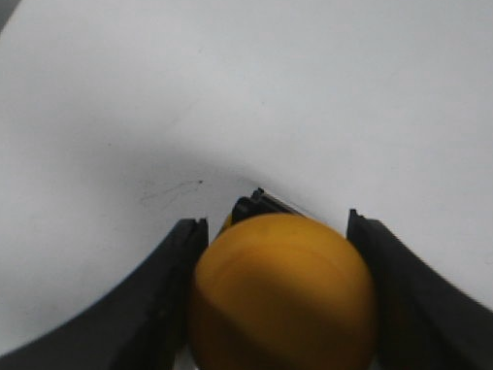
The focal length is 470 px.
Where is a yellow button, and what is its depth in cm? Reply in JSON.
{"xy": [284, 304], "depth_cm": 9.6}
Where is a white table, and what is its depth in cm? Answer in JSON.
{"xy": [304, 77], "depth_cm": 20.0}
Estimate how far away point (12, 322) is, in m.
0.176
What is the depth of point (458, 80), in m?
0.214
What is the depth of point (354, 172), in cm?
20.4
